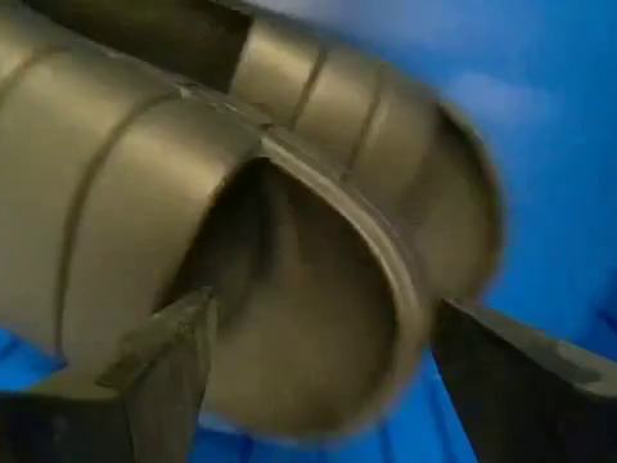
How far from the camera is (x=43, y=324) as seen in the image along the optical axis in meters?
0.127

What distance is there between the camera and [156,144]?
10.2cm

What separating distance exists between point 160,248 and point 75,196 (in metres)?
0.026

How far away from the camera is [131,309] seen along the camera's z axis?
11.3 cm

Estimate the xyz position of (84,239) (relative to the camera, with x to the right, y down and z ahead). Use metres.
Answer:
(-0.061, 0.002, 0.109)

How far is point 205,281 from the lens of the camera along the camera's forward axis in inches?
5.07

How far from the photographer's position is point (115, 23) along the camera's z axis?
5.83 inches

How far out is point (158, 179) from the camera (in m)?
0.102

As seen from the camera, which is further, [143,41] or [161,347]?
[143,41]

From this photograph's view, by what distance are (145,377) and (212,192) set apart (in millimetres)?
52

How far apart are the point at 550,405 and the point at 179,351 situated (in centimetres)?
6.2

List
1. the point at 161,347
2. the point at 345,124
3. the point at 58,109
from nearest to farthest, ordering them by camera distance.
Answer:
the point at 161,347, the point at 58,109, the point at 345,124

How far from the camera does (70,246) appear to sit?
11.1cm

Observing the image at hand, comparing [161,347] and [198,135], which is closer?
[161,347]

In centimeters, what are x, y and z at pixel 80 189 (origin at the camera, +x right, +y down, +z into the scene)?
(-5.9, -1.1, 10.4)

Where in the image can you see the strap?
(291, 257)

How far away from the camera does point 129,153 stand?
10.2 centimetres

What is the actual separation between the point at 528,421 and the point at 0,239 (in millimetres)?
138
